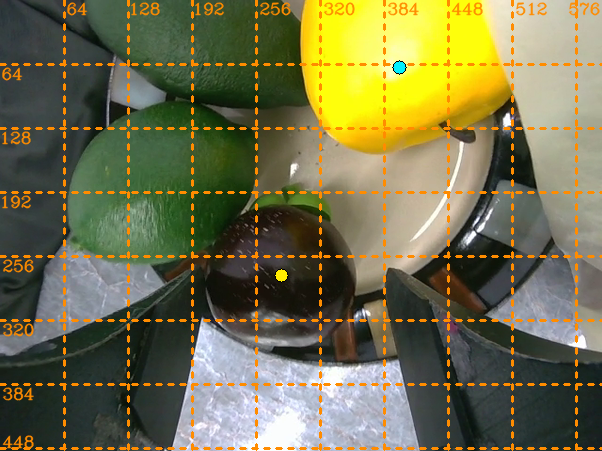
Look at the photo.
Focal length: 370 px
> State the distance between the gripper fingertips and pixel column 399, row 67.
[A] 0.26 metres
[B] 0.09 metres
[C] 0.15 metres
[B]
